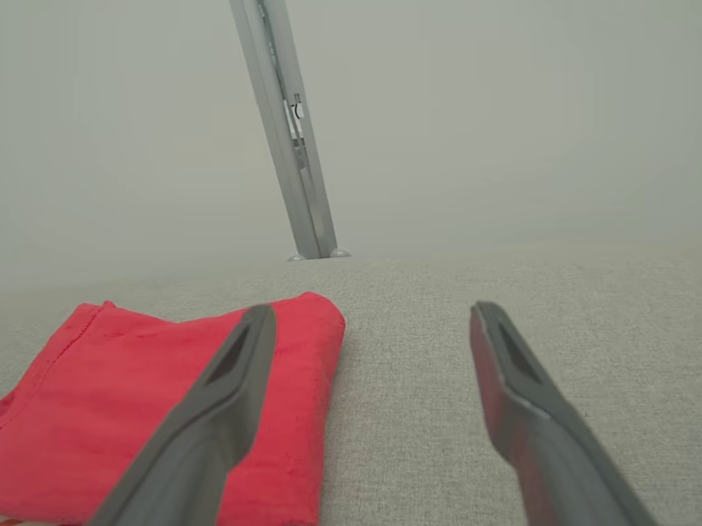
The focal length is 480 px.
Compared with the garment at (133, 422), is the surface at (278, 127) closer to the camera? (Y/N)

N

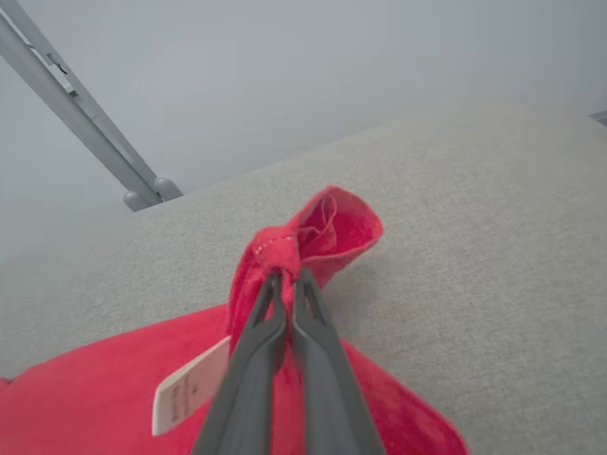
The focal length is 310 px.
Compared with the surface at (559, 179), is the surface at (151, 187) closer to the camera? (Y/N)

N

